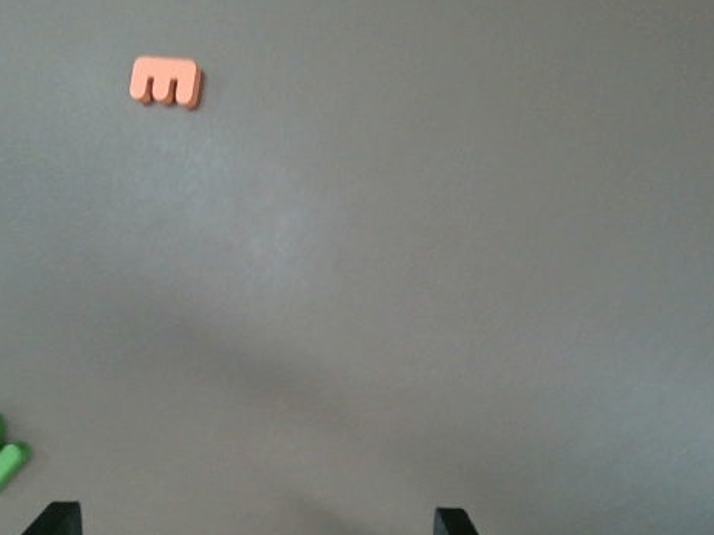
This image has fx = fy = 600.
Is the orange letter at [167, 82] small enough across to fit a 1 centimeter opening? no
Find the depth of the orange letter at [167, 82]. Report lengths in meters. 0.278 meters
